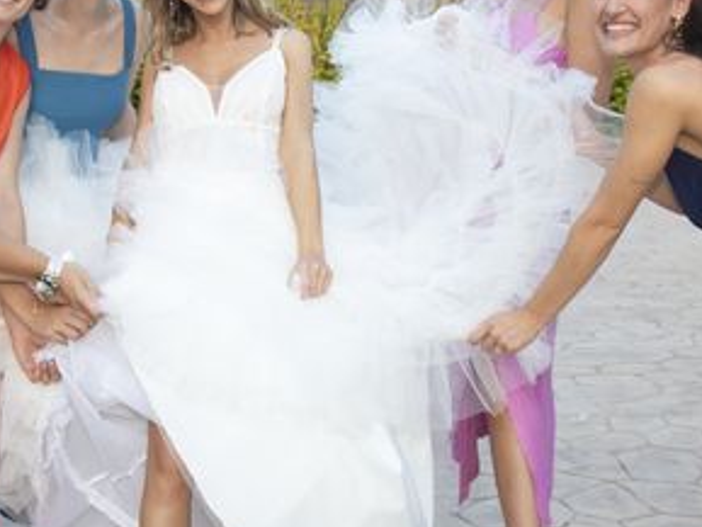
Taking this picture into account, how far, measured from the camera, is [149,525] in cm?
311

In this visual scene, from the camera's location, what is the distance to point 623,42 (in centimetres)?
304

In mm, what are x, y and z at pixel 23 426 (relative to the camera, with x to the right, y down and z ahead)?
(-818, 406, 3374)

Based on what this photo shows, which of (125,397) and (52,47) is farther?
(52,47)

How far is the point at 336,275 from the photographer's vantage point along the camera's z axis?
3.25 m

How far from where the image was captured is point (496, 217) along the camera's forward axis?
3.43 m

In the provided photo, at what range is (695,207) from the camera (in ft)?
9.69

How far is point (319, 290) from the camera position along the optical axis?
318 cm

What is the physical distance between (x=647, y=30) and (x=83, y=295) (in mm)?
1409

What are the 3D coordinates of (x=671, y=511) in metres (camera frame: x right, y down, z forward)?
(1.09, 0.84, 4.70)

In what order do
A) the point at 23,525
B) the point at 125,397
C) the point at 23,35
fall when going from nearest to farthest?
the point at 125,397 → the point at 23,35 → the point at 23,525

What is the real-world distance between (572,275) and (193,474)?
989mm

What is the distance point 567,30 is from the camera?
365 cm

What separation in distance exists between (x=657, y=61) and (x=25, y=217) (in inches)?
63.6

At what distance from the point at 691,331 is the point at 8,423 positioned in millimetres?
5062

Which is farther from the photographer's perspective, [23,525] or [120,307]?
[23,525]

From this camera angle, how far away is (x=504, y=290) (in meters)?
3.31

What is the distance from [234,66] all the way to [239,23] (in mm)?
121

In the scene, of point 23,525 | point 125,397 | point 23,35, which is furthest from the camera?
point 23,525

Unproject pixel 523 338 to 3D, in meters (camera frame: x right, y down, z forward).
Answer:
(0.40, 0.18, 3.23)

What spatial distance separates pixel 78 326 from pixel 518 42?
55.2 inches

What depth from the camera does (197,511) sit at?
3.52 m
